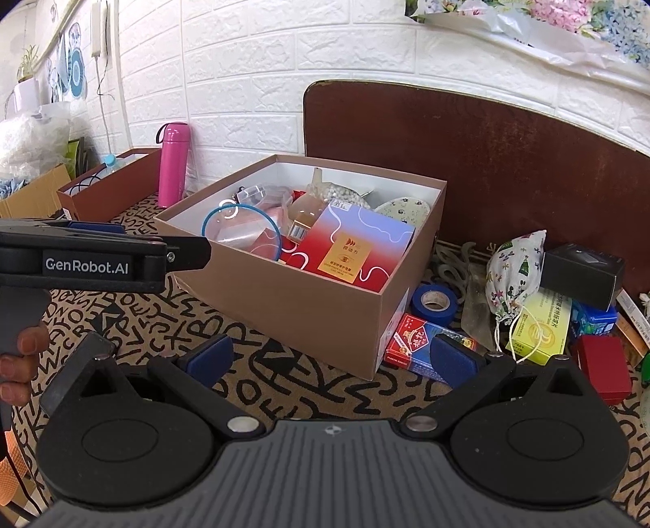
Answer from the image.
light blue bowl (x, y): Light blue bowl not found.
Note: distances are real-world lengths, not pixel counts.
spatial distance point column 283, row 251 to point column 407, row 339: 6.8 in.
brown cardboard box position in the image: column 284, row 312
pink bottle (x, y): column 173, row 162
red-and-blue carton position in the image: column 357, row 243
